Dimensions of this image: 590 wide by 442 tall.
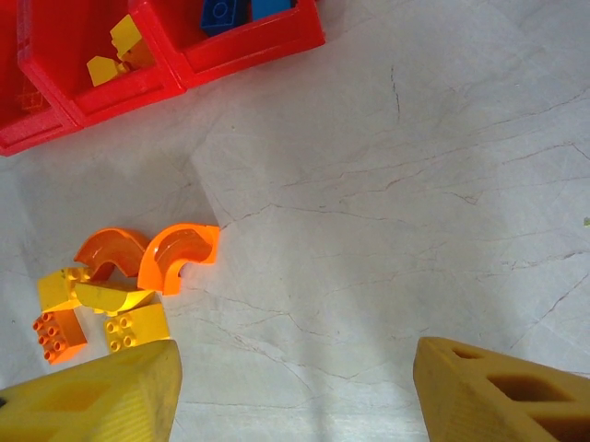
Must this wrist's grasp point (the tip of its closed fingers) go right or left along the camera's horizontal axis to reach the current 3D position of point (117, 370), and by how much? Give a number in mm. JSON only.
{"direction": "left", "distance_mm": 37}

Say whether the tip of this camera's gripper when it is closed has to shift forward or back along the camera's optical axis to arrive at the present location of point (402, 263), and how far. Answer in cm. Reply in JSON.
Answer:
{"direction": "forward", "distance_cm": 15.6}

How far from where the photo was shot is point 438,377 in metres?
0.080

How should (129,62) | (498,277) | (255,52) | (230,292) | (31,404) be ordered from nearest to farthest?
(31,404), (498,277), (255,52), (230,292), (129,62)

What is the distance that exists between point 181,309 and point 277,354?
0.316ft

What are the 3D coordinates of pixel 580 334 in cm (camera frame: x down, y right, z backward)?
(6.5, 16.8, -20.8)

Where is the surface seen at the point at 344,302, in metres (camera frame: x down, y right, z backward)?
(0.058, 0.039, -0.261)

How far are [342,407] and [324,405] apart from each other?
13mm

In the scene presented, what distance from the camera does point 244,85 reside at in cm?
31.1

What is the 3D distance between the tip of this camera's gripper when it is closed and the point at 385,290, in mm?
171

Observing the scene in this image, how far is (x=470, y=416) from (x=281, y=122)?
259 mm

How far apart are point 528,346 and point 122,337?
30.4cm

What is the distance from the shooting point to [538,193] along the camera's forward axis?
8.75 inches

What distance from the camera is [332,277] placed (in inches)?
10.48

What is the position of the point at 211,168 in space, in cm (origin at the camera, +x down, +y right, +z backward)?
(-4.6, -6.9, -31.5)

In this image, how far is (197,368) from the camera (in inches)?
11.88

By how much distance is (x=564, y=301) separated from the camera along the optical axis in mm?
212

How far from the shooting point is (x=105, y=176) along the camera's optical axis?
0.363 meters

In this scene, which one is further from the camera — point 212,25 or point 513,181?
point 212,25

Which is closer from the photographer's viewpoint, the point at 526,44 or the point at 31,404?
the point at 31,404

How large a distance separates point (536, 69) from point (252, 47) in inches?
7.58

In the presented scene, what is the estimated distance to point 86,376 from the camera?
7.1cm

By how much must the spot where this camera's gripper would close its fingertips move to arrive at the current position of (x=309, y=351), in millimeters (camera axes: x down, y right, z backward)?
(61, 12, -175)

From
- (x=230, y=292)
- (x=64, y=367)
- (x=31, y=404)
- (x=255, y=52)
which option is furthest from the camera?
(x=64, y=367)

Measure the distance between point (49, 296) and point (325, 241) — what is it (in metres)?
0.263

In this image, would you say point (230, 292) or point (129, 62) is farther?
point (129, 62)

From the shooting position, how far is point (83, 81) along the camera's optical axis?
339mm
